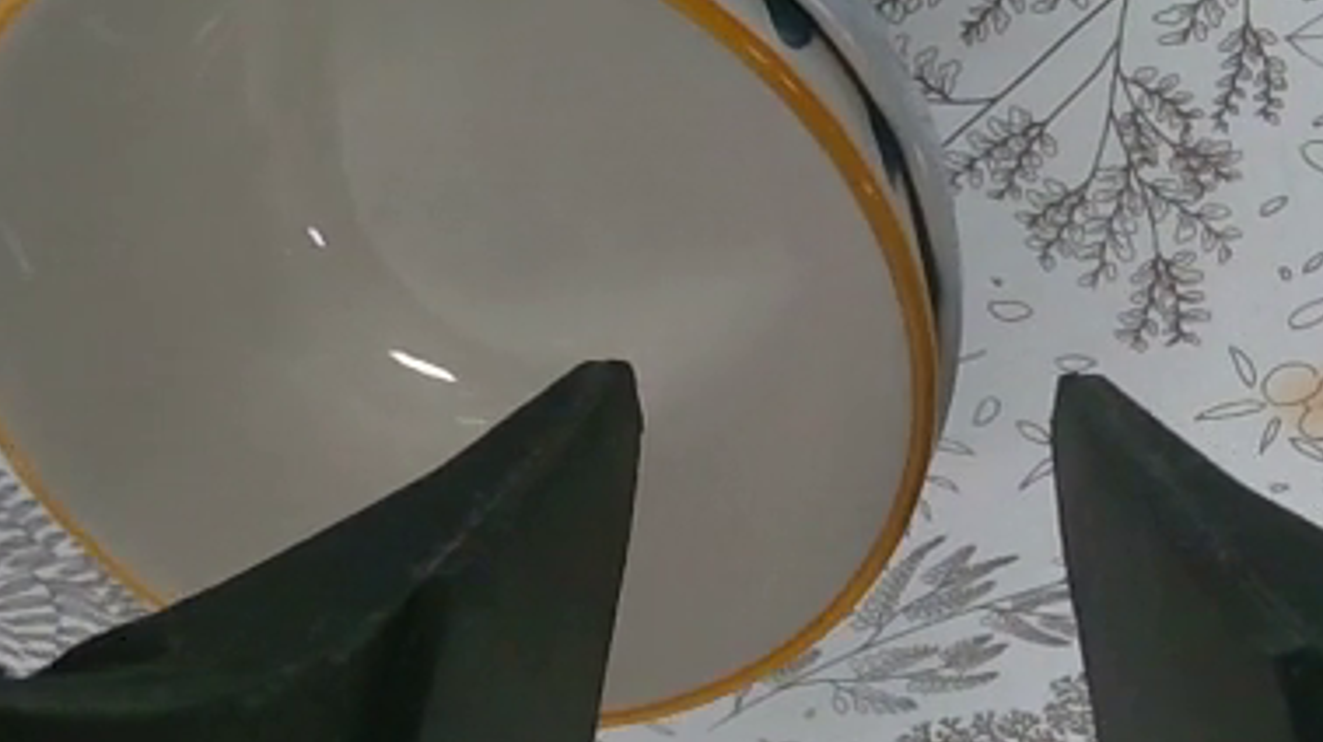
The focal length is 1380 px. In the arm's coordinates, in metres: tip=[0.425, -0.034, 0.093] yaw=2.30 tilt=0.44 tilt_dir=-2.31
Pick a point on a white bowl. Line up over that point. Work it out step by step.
White bowl: at (358, 134)
Spot straight below the gripper: (843, 389)
Gap right in the image ≈ -0.070 m
Gap up in the image ≈ 0.012 m
Image right, in the arm's axes = (cos(yaw), sin(yaw)) = (cos(2.30), sin(2.30)) = (-0.666, 0.746)
Image up, in the arm's axes = (-sin(yaw), cos(yaw)) = (-0.746, -0.666)
Move = gap right * image right + gap up * image up = -0.070 * (-0.666, 0.746) + 0.012 * (-0.746, -0.666) = (0.038, -0.060) m
Goal = tip + move = (0.425, -0.034) + (0.038, -0.060) = (0.463, -0.094) m
Length of the move = sqrt(0.038^2 + (-0.060)^2) = 0.071 m
Lined up before moving (within 0.02 m)? 0.071 >= 0.02, so no
